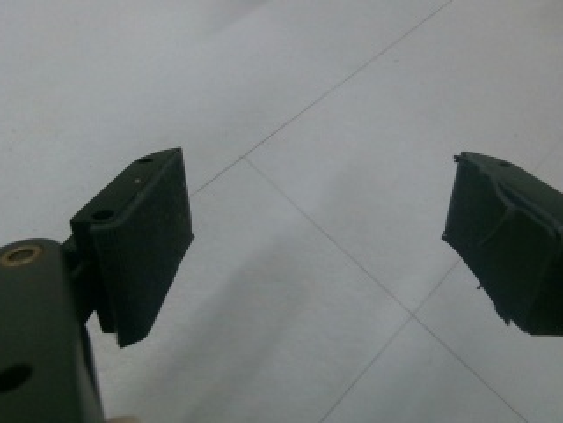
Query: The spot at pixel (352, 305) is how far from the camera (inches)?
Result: 5.4 inches
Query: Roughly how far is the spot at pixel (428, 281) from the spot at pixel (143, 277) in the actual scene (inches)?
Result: 4.1 inches
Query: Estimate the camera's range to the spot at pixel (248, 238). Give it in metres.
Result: 0.147 metres
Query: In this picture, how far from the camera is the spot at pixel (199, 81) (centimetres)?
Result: 18.2 centimetres
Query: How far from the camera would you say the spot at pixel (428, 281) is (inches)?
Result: 5.5 inches
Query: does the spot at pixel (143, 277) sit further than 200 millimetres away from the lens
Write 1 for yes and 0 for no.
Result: 0
